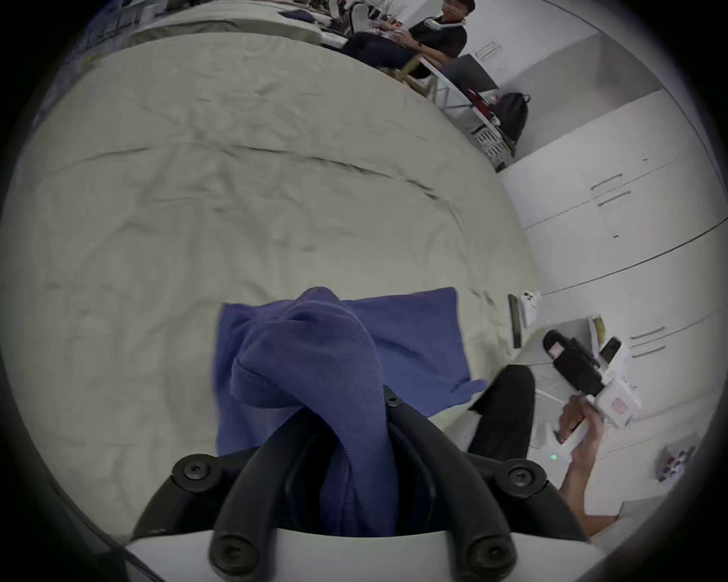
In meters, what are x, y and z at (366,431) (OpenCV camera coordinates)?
(0.001, 0.052, 0.070)

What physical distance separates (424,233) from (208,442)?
0.428 metres

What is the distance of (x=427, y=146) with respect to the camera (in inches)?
19.90

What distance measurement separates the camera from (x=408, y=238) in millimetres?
344

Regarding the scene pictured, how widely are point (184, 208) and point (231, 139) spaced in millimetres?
128

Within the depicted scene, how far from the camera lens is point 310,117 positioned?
0.982 ft

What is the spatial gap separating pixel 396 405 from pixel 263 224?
8.78 inches

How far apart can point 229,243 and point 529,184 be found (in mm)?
1639

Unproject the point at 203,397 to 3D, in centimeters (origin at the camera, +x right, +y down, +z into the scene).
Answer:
(-14.6, 9.6, 14.5)

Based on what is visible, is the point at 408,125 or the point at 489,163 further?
the point at 489,163

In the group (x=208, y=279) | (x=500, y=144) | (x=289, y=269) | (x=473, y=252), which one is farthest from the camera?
(x=500, y=144)

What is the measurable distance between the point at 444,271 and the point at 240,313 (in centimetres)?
33.7

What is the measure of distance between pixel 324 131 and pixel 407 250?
259 mm

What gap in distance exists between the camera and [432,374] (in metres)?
0.286

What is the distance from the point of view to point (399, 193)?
1.199ft

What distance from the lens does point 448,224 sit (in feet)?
1.427

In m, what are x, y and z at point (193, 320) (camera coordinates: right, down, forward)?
(-0.158, 0.026, 0.158)

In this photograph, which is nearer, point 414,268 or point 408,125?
point 414,268

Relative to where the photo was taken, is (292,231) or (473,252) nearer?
(292,231)

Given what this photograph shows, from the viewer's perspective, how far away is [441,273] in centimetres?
37.3

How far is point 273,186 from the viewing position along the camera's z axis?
234mm

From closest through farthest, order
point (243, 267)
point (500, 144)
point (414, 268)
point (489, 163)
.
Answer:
point (243, 267) < point (414, 268) < point (489, 163) < point (500, 144)

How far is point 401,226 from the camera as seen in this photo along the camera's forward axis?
0.344 m
